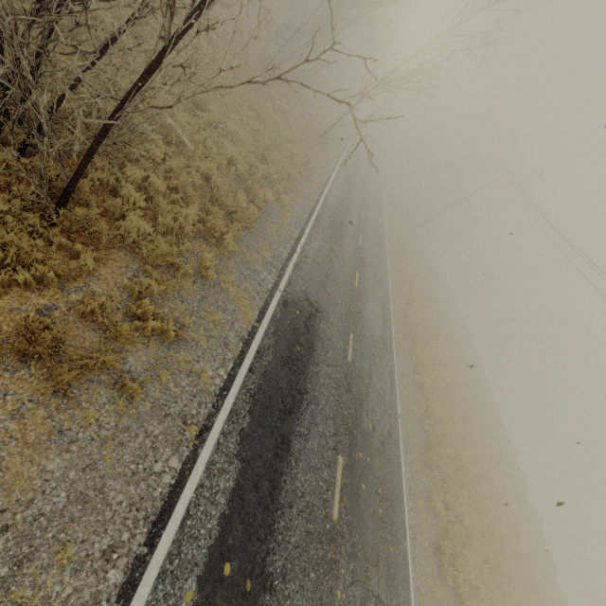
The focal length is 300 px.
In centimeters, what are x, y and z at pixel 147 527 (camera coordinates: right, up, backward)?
(-227, -328, -441)

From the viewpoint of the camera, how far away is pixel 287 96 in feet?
68.2

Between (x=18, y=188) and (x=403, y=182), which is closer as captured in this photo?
(x=18, y=188)

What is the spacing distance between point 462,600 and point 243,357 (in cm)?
1076

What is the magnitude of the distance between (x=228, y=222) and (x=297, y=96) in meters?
20.9

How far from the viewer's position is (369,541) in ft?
24.6

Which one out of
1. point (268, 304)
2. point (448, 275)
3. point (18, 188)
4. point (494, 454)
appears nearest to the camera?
point (18, 188)

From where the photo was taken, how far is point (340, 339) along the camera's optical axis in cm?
1109

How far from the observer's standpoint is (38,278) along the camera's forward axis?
4.77 meters

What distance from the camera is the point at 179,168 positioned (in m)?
8.50

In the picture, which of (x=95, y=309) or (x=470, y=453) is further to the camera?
(x=470, y=453)

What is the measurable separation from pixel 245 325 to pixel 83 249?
12.5 ft

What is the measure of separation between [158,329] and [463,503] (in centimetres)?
1415

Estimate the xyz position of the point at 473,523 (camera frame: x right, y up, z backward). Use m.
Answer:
(7.39, -9.52, -13.10)

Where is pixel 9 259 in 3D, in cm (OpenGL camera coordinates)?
(-429, 63, -443)

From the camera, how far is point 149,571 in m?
4.11

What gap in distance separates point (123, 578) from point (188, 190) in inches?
308

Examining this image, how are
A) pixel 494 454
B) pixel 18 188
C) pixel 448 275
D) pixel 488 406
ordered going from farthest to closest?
pixel 448 275 > pixel 488 406 > pixel 494 454 > pixel 18 188

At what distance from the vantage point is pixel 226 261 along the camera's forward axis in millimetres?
8586

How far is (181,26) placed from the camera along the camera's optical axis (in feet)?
10.3

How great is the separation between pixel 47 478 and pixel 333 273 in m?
11.2

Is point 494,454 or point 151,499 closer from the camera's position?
point 151,499

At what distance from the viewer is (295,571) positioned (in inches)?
221
